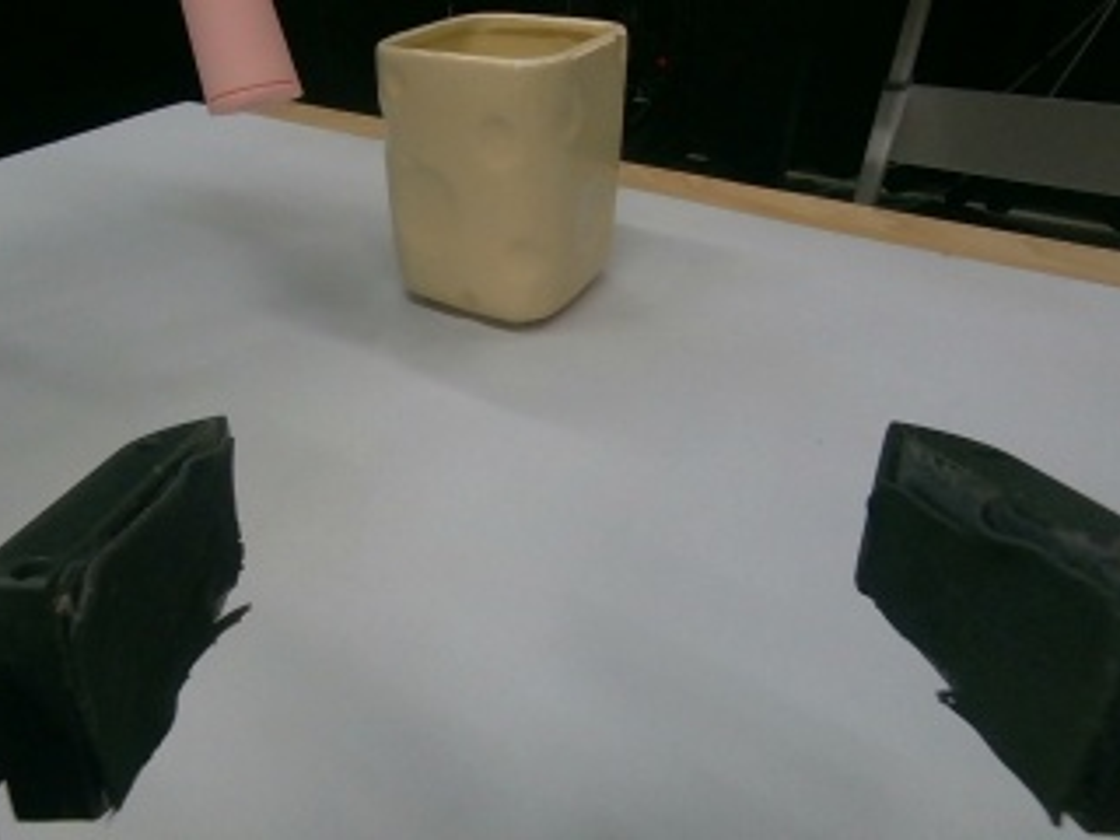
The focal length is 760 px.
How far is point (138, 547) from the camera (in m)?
0.071
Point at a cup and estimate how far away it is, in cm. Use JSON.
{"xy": [502, 82], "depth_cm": 26.9}
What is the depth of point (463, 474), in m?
0.261
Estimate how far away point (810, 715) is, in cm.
18.5
